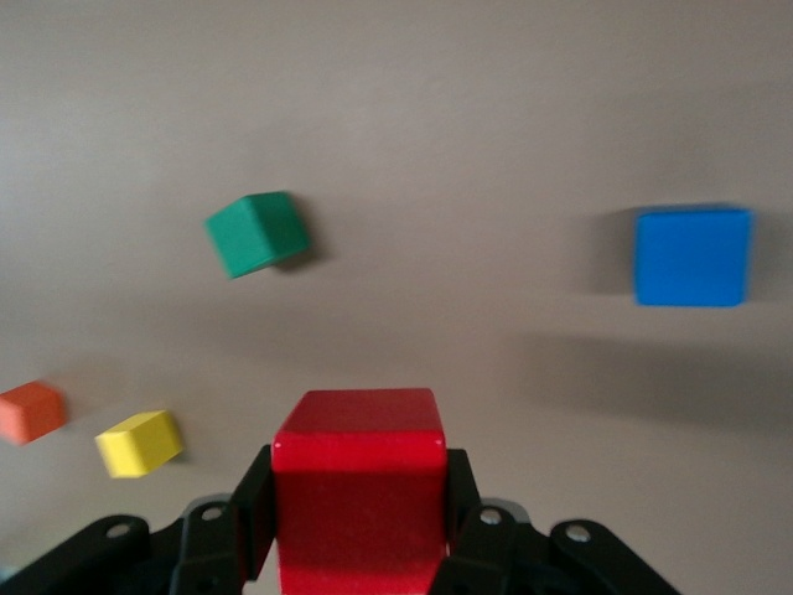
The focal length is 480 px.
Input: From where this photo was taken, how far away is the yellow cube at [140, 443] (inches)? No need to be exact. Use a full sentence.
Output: In this image, the depth of the yellow cube at [140, 443] is roughly 19 inches.
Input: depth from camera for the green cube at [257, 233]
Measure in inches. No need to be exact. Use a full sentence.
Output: In this image, the depth of the green cube at [257, 233] is roughly 14 inches.
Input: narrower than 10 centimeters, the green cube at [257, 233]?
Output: Yes.
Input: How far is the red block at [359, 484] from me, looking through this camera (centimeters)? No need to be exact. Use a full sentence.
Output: The range from the camera to the red block at [359, 484] is 14 centimeters.
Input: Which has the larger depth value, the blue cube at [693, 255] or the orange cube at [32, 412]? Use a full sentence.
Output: Of the blue cube at [693, 255] and the orange cube at [32, 412], the one farther from the camera is the orange cube.
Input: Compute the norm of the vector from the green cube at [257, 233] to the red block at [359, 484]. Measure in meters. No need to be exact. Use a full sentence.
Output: The direct distance between the green cube at [257, 233] and the red block at [359, 484] works out to 0.25 meters.
